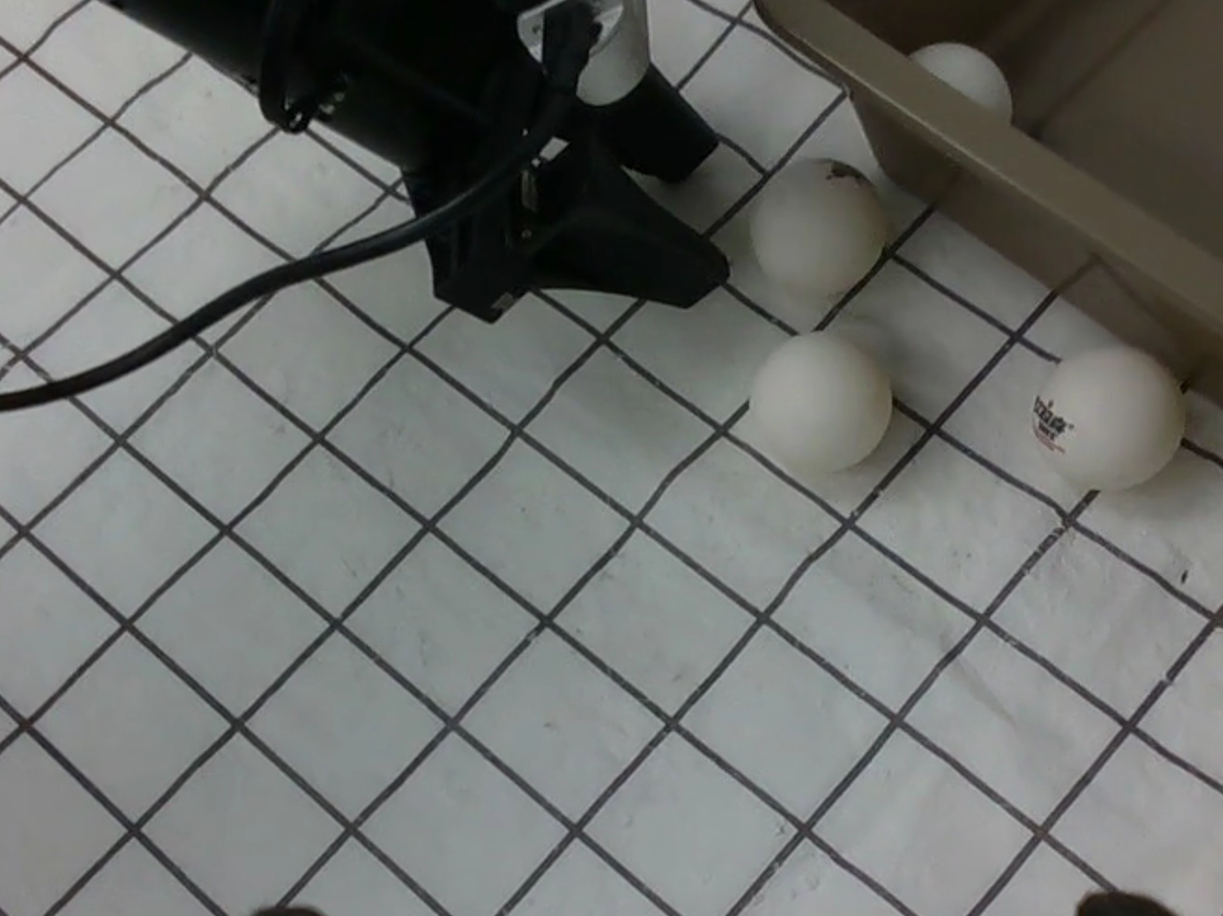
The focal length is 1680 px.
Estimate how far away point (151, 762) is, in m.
0.402
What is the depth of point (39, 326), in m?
0.454
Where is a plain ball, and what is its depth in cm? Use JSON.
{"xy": [820, 385], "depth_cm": 41.1}
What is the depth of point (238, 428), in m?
0.436
